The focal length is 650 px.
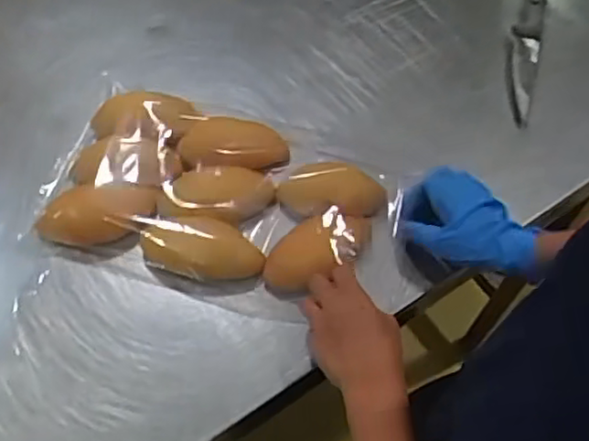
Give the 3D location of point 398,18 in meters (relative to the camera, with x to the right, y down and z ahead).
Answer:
(0.133, -0.259, 0.833)

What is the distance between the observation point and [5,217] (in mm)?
660

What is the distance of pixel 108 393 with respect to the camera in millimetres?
591

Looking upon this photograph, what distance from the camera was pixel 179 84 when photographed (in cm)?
77.3

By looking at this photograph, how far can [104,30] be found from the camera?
792 millimetres

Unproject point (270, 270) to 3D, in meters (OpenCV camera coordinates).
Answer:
(-0.023, 0.048, 0.635)

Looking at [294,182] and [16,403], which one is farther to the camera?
[294,182]

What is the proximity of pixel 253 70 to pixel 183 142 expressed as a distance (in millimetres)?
154

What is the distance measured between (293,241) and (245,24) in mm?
334

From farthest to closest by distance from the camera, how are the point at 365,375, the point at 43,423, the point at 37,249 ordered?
the point at 37,249
the point at 43,423
the point at 365,375

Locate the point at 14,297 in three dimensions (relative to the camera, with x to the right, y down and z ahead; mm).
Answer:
(-266, 73, 626)

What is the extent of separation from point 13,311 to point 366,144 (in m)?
0.402

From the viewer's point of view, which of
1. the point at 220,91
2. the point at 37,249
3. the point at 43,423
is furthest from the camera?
the point at 220,91

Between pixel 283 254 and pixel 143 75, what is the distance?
0.294 meters

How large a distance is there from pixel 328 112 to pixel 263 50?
0.414 feet

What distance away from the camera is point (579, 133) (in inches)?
29.24

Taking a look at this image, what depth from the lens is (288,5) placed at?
0.845 metres

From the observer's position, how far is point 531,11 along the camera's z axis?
0.804 meters

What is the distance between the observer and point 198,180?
679 mm

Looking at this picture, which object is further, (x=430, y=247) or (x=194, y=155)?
(x=194, y=155)

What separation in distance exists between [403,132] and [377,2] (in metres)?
0.213

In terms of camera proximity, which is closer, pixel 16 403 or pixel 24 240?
pixel 16 403

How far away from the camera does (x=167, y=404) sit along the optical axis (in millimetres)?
588
